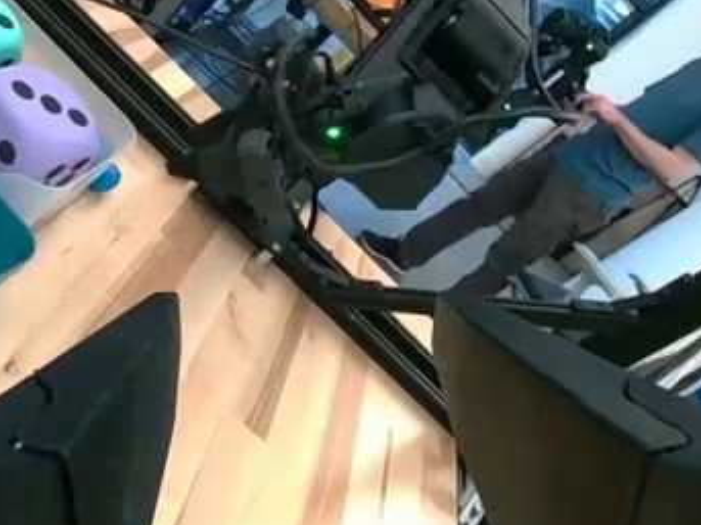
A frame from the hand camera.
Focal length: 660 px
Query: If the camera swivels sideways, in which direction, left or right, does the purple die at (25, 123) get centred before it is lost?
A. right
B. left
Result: B
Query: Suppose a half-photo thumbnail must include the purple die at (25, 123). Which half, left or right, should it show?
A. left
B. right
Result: A
